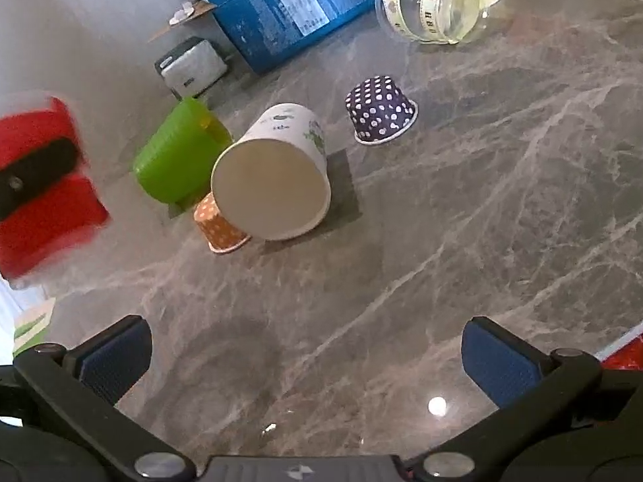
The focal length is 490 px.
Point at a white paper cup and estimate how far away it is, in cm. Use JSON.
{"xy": [274, 180], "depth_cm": 28.7}
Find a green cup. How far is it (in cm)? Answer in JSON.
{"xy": [178, 157], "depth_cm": 41.5}
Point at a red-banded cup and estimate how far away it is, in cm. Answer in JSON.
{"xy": [44, 224], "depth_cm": 18.9}
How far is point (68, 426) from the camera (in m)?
0.063
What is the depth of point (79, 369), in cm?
9.2
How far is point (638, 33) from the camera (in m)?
0.258
